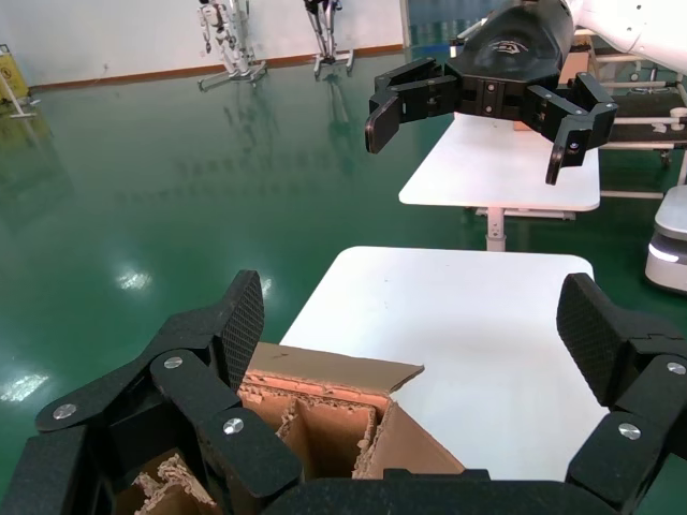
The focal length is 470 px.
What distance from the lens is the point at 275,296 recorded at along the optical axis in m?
2.39

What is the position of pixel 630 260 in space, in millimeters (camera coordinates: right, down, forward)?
(1331, 12, 2045)

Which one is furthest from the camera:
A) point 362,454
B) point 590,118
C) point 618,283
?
point 618,283

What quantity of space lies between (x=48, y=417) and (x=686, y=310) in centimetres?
219.7

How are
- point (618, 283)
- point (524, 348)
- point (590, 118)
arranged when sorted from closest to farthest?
point (590, 118) → point (524, 348) → point (618, 283)

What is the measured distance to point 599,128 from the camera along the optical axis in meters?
0.26

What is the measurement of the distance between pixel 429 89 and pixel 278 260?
239.6cm

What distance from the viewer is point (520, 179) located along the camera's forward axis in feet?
4.77

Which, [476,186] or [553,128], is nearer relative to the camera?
[553,128]

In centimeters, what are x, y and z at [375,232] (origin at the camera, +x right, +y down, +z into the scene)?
(19.6, -15.1, 281.3)

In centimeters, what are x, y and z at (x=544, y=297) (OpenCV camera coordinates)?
(39.6, 7.9, 88.5)

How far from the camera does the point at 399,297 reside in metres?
0.99

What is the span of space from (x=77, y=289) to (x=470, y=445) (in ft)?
8.34

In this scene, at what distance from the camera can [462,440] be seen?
0.66 metres

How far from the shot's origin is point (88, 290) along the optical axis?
8.530 ft

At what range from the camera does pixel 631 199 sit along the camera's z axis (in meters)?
2.51

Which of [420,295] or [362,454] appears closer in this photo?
[362,454]

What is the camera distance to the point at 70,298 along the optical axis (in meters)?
2.55

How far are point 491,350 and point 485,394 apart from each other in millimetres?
102

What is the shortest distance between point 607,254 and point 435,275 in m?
1.49

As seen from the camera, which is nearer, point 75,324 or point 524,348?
point 524,348

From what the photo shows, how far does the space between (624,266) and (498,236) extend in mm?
925

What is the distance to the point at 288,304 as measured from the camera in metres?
2.33
